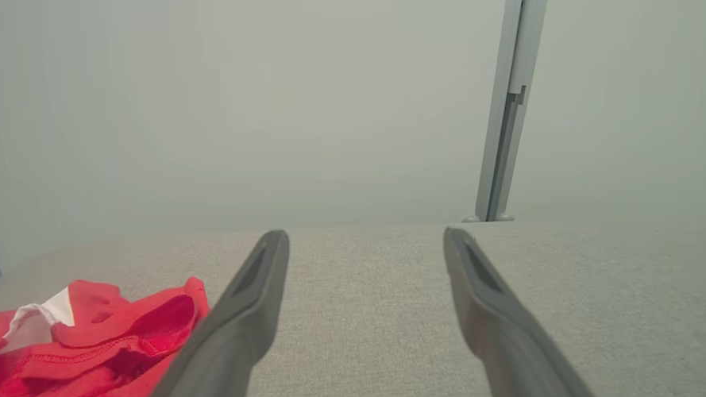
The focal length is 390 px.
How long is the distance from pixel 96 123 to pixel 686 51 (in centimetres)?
104.9

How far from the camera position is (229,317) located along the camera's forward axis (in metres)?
0.074

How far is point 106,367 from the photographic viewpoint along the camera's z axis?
0.221 meters

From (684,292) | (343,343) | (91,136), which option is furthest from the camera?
(91,136)

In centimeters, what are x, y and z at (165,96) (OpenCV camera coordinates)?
(-30.2, -16.5, 64.7)

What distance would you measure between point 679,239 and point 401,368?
0.404 meters

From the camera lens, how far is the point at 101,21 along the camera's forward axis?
597 millimetres

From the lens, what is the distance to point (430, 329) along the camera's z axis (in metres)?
0.290

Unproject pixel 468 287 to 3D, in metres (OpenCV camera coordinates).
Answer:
(0.025, 0.019, 0.082)

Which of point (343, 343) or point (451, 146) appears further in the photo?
point (451, 146)

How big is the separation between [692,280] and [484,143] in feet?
1.421

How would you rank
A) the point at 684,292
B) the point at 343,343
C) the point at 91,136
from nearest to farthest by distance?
1. the point at 343,343
2. the point at 684,292
3. the point at 91,136

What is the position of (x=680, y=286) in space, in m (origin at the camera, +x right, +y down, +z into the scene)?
(0.305, 0.081, 0.338)

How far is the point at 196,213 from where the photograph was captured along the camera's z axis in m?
0.729

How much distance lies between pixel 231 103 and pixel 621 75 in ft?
2.311

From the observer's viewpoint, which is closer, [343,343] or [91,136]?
[343,343]

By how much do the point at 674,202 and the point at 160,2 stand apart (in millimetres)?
1057

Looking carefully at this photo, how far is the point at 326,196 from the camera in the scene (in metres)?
0.741

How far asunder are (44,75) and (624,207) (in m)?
1.100

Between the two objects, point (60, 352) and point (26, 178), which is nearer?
point (60, 352)

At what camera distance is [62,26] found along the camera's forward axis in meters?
0.593

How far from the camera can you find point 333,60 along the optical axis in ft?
2.139

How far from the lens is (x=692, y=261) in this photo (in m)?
0.385
